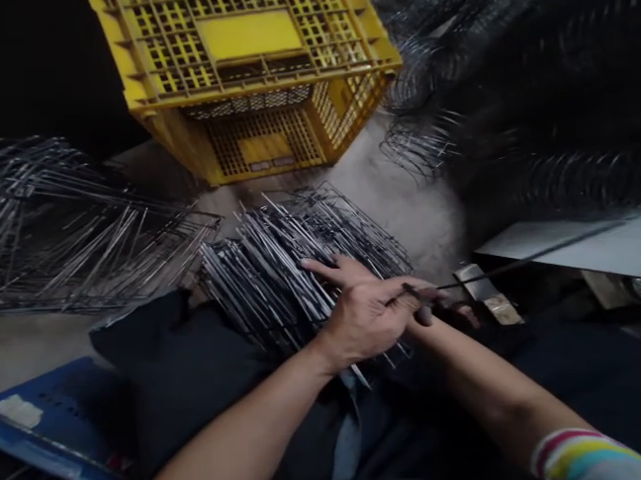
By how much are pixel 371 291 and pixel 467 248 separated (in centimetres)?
74.7

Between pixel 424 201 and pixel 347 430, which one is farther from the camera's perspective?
pixel 424 201

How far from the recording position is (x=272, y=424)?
26.0 cm

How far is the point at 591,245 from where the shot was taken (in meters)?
0.63

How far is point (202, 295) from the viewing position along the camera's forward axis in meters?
0.80

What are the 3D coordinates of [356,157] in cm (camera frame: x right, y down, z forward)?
(9.6, -30.4, 85.5)

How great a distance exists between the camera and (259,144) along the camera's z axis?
790 millimetres

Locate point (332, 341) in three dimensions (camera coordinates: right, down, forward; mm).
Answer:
(9, 112, 261)

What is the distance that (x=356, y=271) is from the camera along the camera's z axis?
46.0 centimetres

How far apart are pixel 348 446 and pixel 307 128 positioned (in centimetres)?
84.3

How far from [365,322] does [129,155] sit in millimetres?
788

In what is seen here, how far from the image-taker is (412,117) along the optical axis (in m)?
0.83

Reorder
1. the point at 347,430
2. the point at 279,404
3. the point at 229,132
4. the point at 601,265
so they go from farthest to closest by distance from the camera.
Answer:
the point at 229,132, the point at 601,265, the point at 347,430, the point at 279,404

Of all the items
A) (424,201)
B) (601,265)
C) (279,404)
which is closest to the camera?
(279,404)

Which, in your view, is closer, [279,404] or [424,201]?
[279,404]

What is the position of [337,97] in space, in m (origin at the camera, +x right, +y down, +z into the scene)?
(0.034, -0.389, 0.631)

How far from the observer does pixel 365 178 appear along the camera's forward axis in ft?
2.85

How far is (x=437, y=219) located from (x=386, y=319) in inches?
27.95

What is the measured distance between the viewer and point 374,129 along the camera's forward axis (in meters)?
0.85

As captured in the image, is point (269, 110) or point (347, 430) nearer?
point (347, 430)

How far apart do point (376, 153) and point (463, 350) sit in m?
0.70

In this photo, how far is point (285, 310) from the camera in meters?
0.48

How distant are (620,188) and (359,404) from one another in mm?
748
